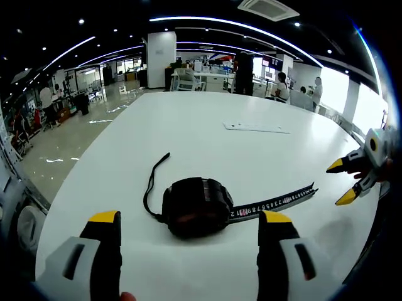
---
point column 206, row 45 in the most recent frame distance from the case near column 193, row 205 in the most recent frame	677.8 centimetres.
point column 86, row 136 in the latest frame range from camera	185.6 centimetres.
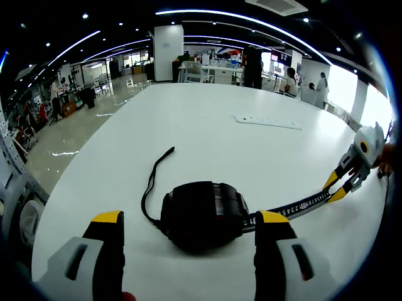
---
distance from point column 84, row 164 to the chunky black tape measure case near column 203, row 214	29.4 centimetres.
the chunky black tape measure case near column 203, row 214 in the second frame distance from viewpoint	9.1 centimetres.
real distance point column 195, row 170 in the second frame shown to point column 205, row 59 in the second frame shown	532.0 centimetres.
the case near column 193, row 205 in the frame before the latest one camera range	12.4 centimetres.
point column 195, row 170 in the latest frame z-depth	22.9 centimetres.
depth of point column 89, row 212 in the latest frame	14.8 centimetres.
